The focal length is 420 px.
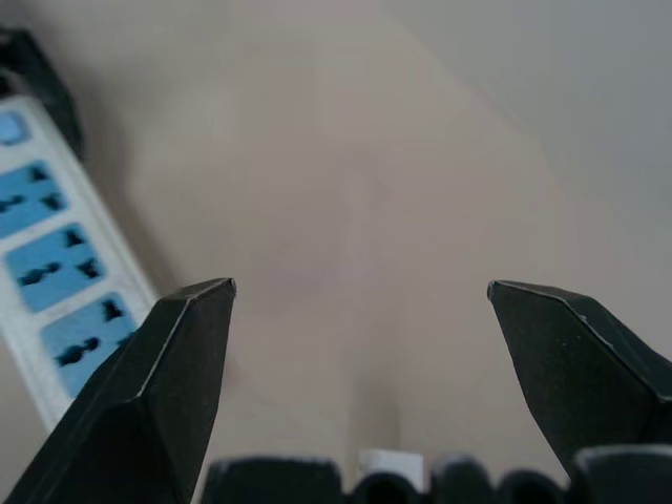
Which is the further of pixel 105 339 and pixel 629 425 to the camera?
pixel 105 339

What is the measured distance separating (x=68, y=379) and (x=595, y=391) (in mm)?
175

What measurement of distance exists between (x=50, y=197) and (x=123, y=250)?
4.5 centimetres

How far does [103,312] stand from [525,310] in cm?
16.4

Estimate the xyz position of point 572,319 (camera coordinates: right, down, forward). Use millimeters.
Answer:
(42, 12, 70)

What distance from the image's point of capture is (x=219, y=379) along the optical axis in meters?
0.090

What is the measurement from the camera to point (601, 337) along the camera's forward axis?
0.065 metres

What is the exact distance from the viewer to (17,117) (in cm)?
21.2

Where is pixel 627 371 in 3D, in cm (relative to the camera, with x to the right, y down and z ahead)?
(4.4, 1.8, 6.0)

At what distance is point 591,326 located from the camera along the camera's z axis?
6.8 centimetres

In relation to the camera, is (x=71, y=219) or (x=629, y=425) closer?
(x=629, y=425)

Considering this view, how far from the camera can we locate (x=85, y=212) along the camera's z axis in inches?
7.67

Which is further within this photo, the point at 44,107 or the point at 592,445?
the point at 44,107

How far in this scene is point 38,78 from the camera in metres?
0.219

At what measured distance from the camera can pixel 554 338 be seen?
7.6cm

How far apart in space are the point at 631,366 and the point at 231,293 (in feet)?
0.262

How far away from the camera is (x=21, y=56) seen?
0.220m

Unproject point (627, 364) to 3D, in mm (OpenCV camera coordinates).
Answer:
(44, 17, 61)

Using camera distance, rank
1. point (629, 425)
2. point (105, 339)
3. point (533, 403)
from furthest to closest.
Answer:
point (105, 339), point (533, 403), point (629, 425)

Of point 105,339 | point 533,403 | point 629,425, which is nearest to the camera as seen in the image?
point 629,425

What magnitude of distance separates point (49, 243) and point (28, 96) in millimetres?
94

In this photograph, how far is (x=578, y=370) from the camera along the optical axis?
0.229ft
